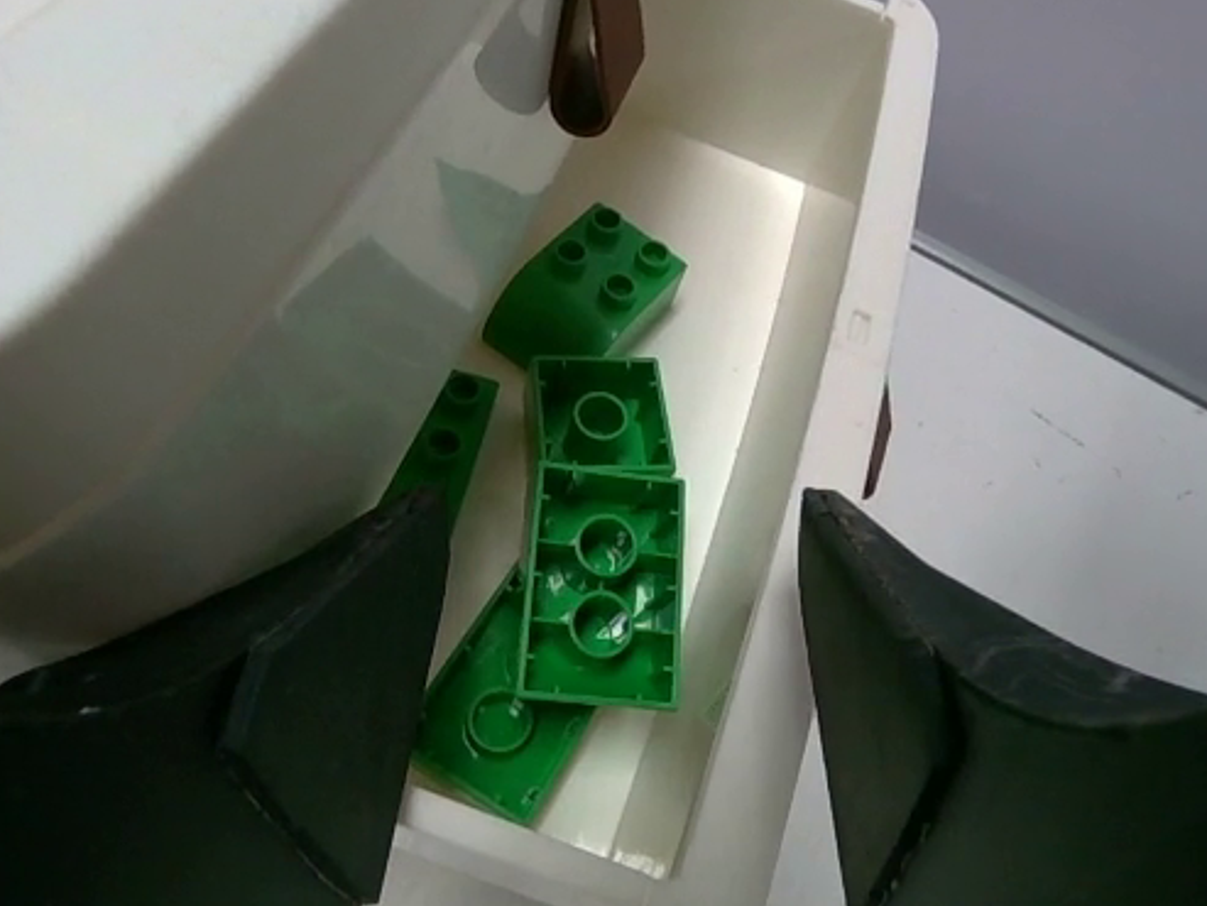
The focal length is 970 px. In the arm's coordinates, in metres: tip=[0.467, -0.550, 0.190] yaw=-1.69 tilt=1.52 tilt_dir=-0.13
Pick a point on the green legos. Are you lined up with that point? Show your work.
Green legos: at (603, 584)
Going straight down, the gripper lands at: (569, 641)
Offset right in the image ≈ 0.007 m
Offset up in the image ≈ 0.013 m
Image right, in the arm's axes = (cos(yaw), sin(yaw)) = (cos(-1.69), sin(-1.69)) = (-0.119, -0.993)
Image up, in the arm's axes = (-sin(yaw), cos(yaw)) = (0.993, -0.119)
Move = offset right × image right + offset up × image up = 0.007 × (-0.119, -0.993) + 0.013 × (0.993, -0.119) = (0.012, -0.008) m
New position = tip + move = (0.467, -0.550) + (0.012, -0.008) = (0.479, -0.558) m
Length of the move = √(0.012² + (-0.008)²) = 0.014 m
Lined up (within 0.02 m)? 0.014 < 0.02, so yes
